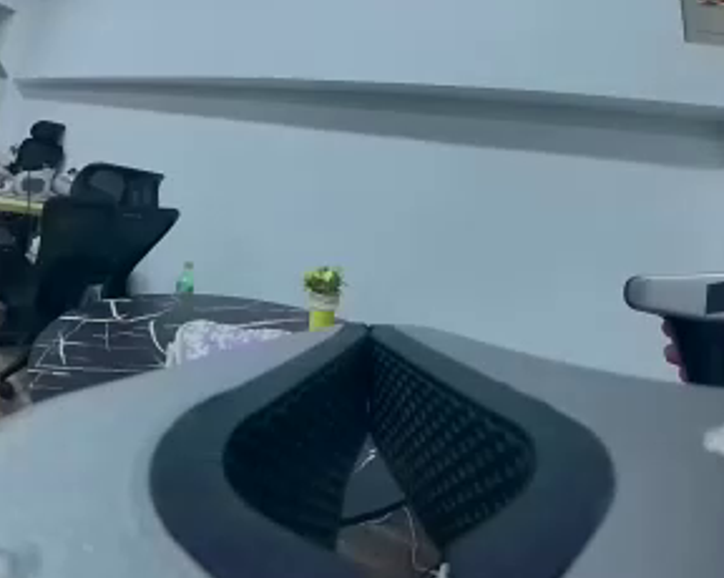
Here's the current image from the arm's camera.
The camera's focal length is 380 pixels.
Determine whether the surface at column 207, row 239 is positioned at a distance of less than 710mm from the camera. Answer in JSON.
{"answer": false}
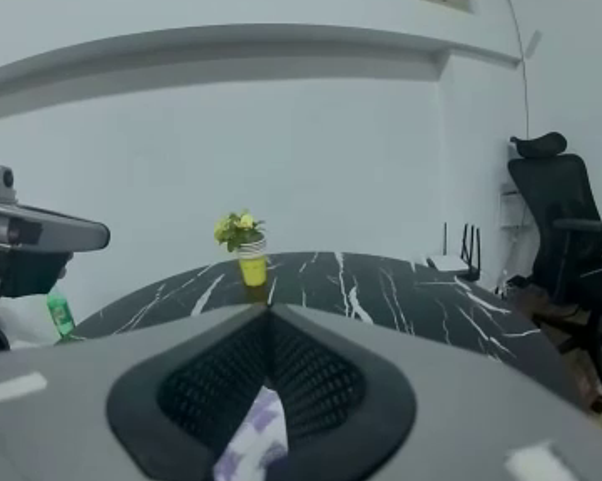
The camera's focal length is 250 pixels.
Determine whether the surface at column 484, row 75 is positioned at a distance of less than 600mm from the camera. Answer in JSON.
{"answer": false}
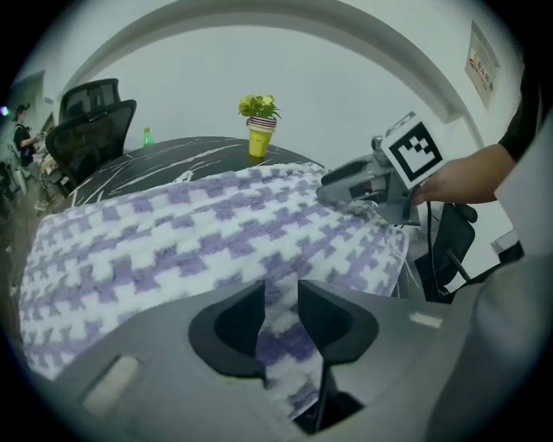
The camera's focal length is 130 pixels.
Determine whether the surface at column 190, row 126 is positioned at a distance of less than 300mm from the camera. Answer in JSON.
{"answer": false}
